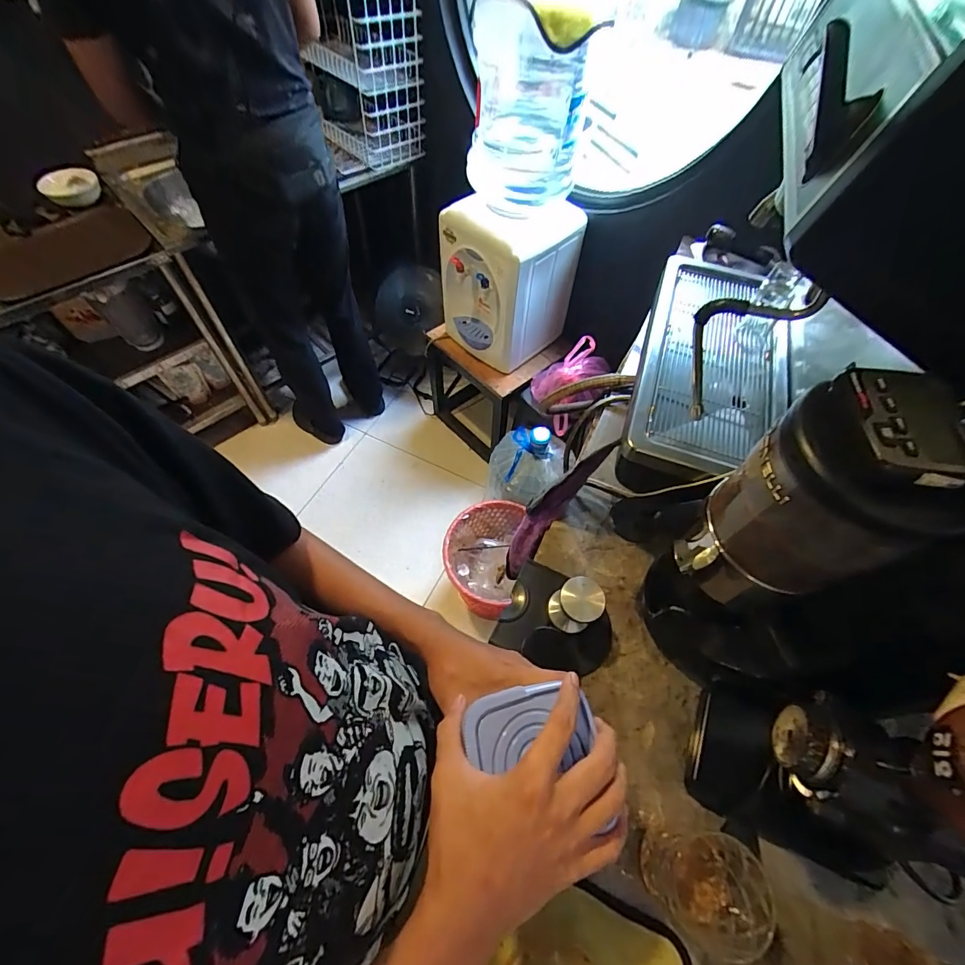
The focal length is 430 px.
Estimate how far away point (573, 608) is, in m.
0.51
